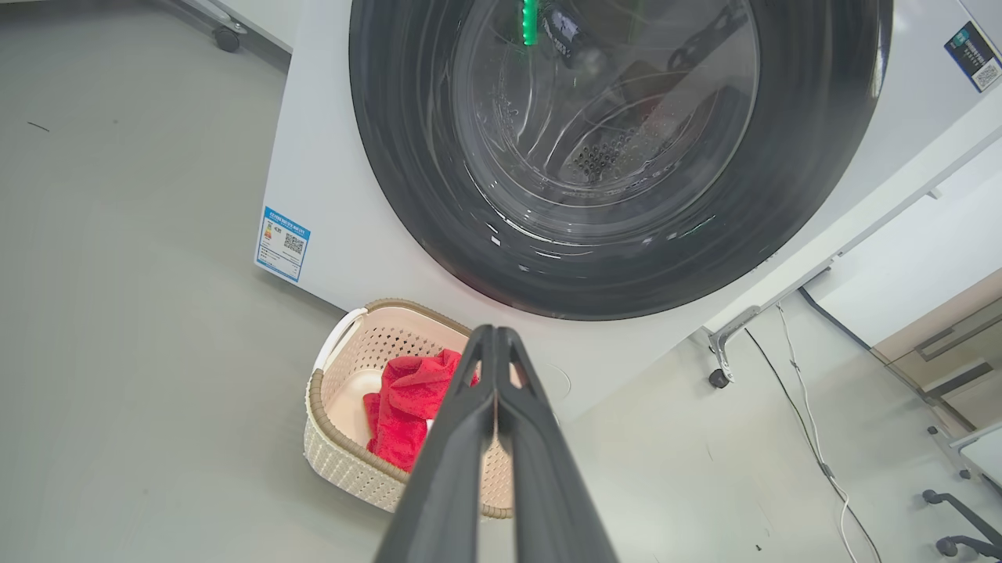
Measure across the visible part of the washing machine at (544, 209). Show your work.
True span ≈ 67.3 cm
Edges: (262, 209), (852, 209)
Span in pixels = 852 - 262 = 590 px
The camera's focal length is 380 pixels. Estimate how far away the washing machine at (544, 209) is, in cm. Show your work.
Distance from the camera = focal length · true span / span in pixels = 380 · 67.3 / 590 = 43.3 cm
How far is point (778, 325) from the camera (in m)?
1.993
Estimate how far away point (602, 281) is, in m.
0.434
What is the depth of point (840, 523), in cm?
100.4
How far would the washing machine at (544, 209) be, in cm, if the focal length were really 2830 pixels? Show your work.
Distance from the camera = focal length · true span / span in pixels = 2830 · 67.3 / 590 = 322.8 cm
